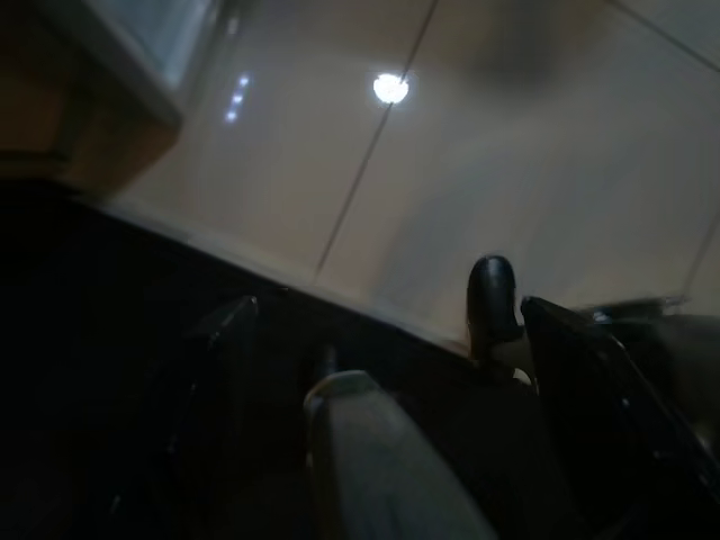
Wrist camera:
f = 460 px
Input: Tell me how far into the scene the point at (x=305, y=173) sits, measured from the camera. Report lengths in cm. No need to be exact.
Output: 62 cm
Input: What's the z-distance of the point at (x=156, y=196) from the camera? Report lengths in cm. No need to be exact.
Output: 60 cm
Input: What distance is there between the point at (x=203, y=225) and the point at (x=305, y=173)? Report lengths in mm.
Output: 153 mm
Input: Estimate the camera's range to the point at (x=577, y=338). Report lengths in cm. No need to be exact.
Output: 9 cm
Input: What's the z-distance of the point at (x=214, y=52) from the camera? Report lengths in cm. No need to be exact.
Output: 57 cm
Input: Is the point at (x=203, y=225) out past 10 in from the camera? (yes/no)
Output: yes
